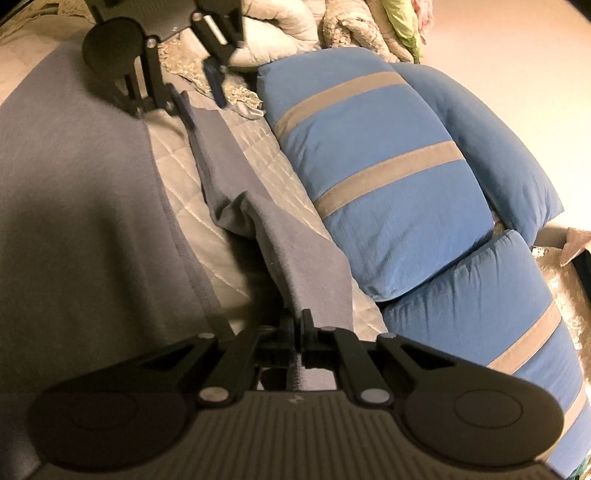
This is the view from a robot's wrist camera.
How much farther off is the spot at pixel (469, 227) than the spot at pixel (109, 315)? About 32.1 cm.
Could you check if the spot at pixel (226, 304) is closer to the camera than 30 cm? Yes.
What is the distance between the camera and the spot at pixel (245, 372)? About 6.5 cm.
